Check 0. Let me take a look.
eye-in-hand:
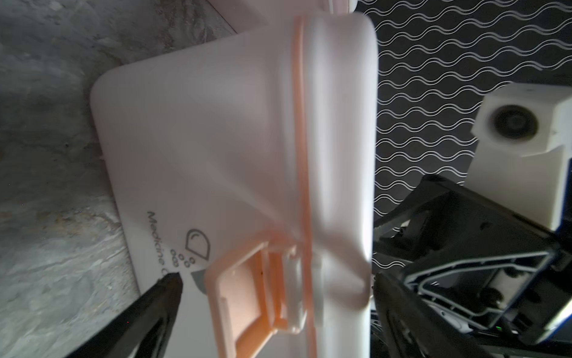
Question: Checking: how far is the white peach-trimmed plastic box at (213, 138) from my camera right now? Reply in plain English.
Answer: About 0.087 meters.

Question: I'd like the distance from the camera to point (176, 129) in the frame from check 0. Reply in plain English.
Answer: Approximately 0.092 meters.

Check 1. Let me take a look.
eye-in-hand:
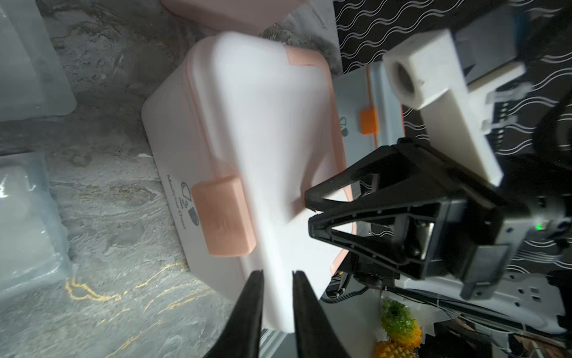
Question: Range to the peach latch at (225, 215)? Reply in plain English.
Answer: It's about 0.137 meters away.

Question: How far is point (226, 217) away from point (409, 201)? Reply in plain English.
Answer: Approximately 0.113 meters.

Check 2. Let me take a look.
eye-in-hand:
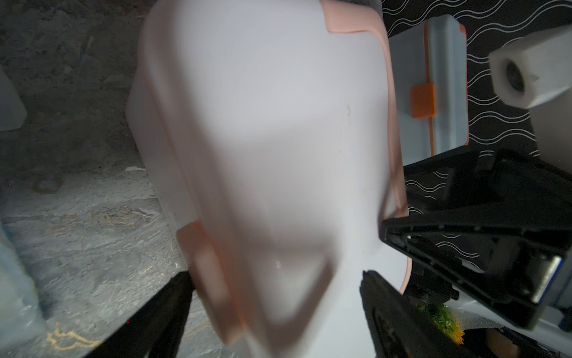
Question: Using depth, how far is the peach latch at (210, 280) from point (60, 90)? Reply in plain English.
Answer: Looks like 0.167 meters.

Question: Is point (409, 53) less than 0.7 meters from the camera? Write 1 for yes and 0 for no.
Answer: 1

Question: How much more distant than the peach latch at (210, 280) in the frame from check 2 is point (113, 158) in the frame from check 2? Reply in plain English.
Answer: Close to 0.070 meters.

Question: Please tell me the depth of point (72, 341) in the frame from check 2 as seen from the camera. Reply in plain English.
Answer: 0.149 meters, roughly.

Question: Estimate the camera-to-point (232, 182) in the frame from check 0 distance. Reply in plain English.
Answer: The camera is 0.090 meters from point (232, 182) in the frame from check 0.

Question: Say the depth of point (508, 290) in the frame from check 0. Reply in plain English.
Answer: I'd estimate 0.124 meters.

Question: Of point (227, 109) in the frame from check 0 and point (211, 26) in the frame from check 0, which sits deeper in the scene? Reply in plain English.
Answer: Point (211, 26) in the frame from check 0 is further.

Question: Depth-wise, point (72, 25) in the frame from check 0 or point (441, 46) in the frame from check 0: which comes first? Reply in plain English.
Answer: That's point (72, 25) in the frame from check 0.

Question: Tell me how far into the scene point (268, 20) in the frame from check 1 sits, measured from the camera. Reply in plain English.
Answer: Looks like 0.275 meters.

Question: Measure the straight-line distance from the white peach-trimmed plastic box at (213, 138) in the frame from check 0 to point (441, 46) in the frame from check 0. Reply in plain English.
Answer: approx 0.754 meters

